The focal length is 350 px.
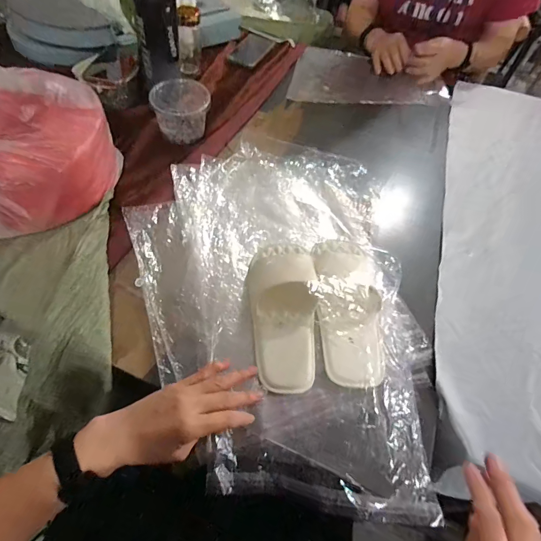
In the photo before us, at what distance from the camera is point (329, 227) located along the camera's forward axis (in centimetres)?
60.6

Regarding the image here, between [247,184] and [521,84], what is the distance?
224.3 cm

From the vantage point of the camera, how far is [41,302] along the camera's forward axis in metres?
0.451

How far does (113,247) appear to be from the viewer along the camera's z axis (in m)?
0.520

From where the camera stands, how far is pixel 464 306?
1.899 ft

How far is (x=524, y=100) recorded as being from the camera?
953 millimetres

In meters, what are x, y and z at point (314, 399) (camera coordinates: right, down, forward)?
(0.055, 0.171, 0.460)

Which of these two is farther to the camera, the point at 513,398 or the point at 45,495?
the point at 513,398

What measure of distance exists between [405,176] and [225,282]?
0.445m

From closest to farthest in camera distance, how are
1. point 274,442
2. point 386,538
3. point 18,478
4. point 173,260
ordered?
point 18,478
point 274,442
point 173,260
point 386,538

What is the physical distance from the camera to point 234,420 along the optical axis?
37.2cm

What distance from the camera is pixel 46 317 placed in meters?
0.444

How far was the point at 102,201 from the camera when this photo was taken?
0.562m

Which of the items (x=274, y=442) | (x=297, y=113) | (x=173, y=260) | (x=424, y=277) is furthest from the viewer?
(x=297, y=113)

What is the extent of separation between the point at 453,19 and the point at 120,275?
1.016m

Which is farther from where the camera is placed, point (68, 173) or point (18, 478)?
point (68, 173)

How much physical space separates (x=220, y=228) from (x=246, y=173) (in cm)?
13.4

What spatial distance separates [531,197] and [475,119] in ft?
0.833

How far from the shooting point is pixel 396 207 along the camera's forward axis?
0.682 meters

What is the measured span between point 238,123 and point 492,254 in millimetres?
537

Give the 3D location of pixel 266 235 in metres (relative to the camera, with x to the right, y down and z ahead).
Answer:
(-0.011, -0.056, 0.577)

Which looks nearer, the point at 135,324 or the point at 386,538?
the point at 135,324

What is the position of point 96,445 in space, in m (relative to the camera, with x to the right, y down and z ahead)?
(-0.181, 0.182, 0.338)
